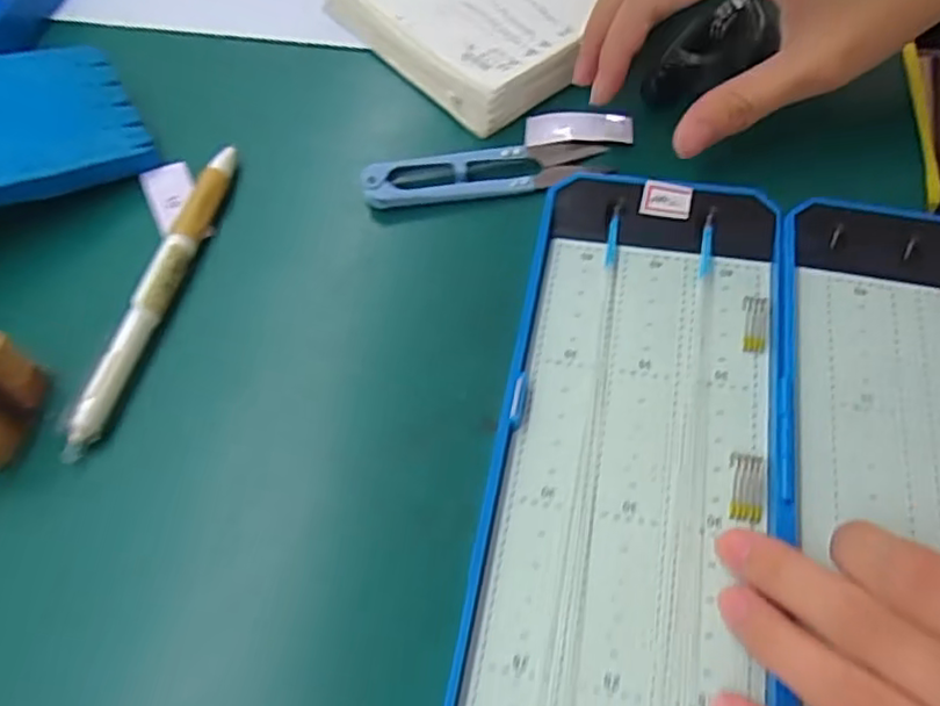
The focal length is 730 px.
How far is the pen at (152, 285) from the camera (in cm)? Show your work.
Opposite edges: (233, 146), (67, 461)
True span parallel to the image plane ≈ 13.6 cm
Apparent span = sqrt((233 - 67)^2 + (461 - 146)^2) = 356 px
Distance = focal length * true span / apparent span = 730 * 13.6 / 356 = 27.9 cm
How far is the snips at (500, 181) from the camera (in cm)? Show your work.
Opposite edges: (361, 178), (608, 149)
True span parallel to the image plane ≈ 10.4 cm
Apparent span = sqrt((608 - 361)^2 + (178 - 149)^2) = 249 px
Distance = focal length * true span / apparent span = 730 * 10.4 / 249 = 30.5 cm
